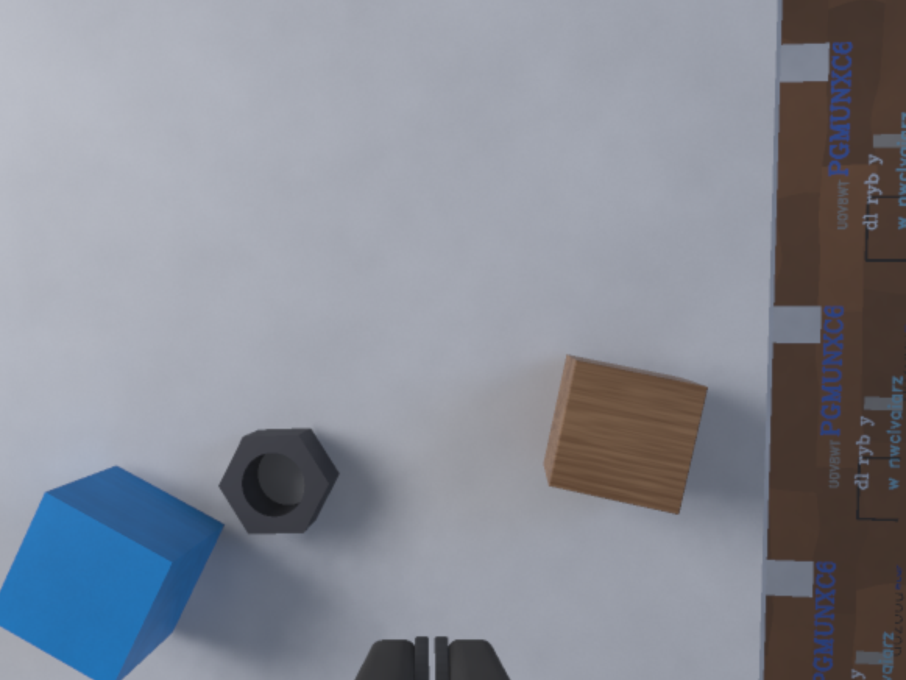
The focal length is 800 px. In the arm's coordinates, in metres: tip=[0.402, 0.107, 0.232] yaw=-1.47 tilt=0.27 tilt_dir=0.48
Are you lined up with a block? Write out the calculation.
Block: pixel (624, 434)
Where the gripper would land: (476, 465)
Offset right in the picture ≈ 0.043 m
Offset up in the picture ≈ 0.016 m
Picture right, in the arm's axes = (cos(yaw), sin(yaw)) = (cos(-1.47), sin(-1.47)) = (0.101, -0.995)
Picture up, in the arm's axes = (-sin(yaw), cos(yaw)) = (0.995, 0.101)
Move = offset right × picture right + offset up × picture up = 0.043 × (0.101, -0.995) + 0.016 × (0.995, 0.101) = (0.020, -0.041) m
Target = tip + move = (0.402, 0.107) + (0.020, -0.041) = (0.422, 0.066) m
Length of the move = √(0.020² + (-0.041)²) = 0.046 m
Lined up (within 0.02 m)? 0.046 ≥ 0.02, so no
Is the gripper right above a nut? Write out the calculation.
Nut: pixel (253, 495)
Where the gripper would land: (476, 465)
Offset right in the picture ≈ -0.074 m
Offset up in the picture ≈ -0.010 m
Picture right, in the arm's axes = (cos(yaw), sin(yaw)) = (cos(-1.47), sin(-1.47)) = (0.101, -0.995)
Picture up, in the arm's axes = (-sin(yaw), cos(yaw)) = (0.995, 0.101)
Move = offset right × picture right + offset up × picture up = -0.074 × (0.101, -0.995) + (-0.010) × (0.995, 0.101) = (-0.017, 0.073) m
Target = tip + move = (0.402, 0.107) + (-0.017, 0.073) = (0.385, 0.180) m
Length of the move = √((-0.017)² + 0.073²) = 0.075 m
Lined up (within 0.02 m)? 0.075 ≥ 0.02, so no
